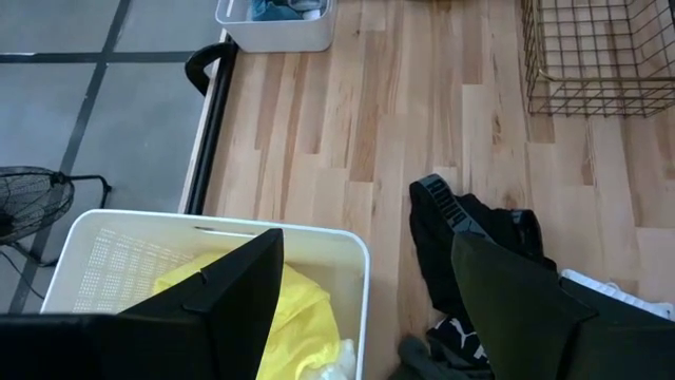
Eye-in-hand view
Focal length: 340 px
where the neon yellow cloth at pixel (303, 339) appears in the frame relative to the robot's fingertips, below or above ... below
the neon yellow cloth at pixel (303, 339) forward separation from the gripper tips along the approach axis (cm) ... 21.7
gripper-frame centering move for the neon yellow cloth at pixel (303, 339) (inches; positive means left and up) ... 2.1, -9.4
